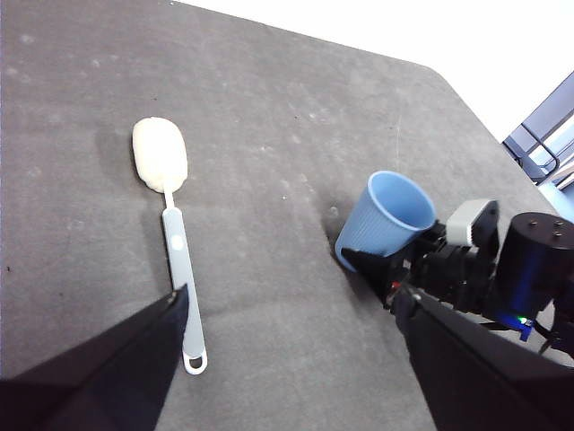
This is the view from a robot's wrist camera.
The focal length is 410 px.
Q: Can you see whether the cup brush at (175,259) or the point at (548,243) is farther from the camera?
A: cup brush at (175,259)
Q: Checking: how far is the cup brush at (175,259) from the point at (240,46)? Give it in m. Round it.
A: 0.50
Q: Okay, how far behind the point at (219,344) does the point at (228,127) sit? Give it in m. Round it.
A: 0.21
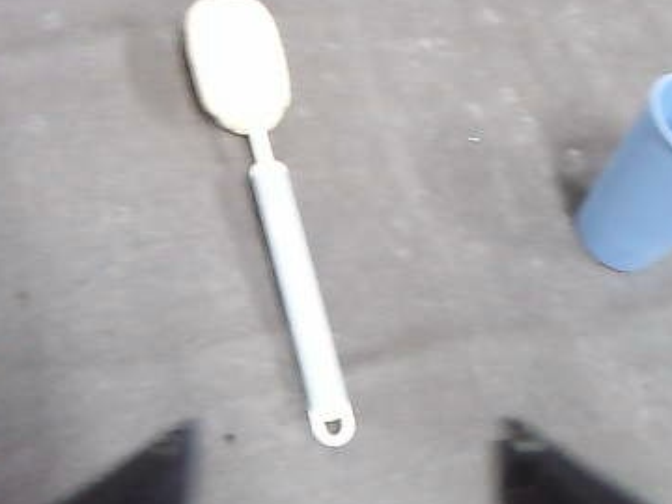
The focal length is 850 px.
Q: Checking: how far is the point at (435,463) from the cup brush at (267,198)? Give it in m. Round it.
A: 0.17
Q: Okay, how far behind the point at (178,338) does the point at (643,81) sit? Give it in m. Round it.
A: 0.25
